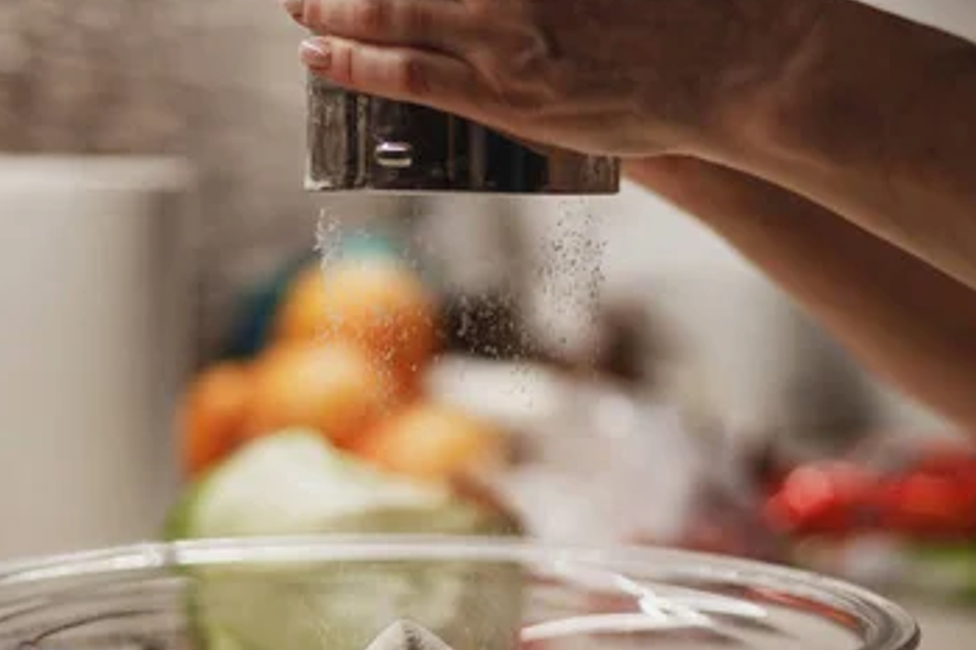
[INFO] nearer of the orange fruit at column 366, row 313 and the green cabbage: the green cabbage
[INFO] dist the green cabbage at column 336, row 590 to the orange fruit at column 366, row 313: 1.5 ft
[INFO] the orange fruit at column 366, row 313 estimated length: 0.3 ft
